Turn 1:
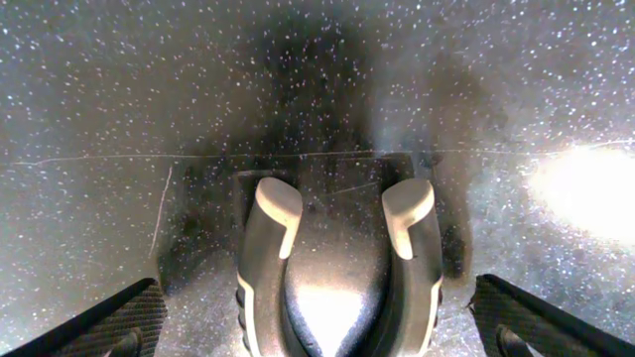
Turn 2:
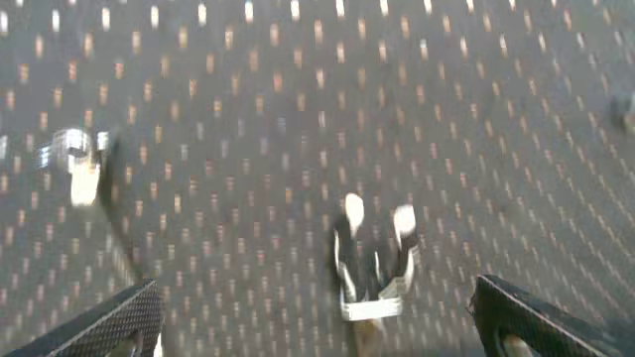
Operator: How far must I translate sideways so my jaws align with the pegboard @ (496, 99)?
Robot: right: 11.3 centimetres
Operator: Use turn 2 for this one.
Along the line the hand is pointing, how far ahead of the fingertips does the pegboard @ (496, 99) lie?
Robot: 14.8 centimetres
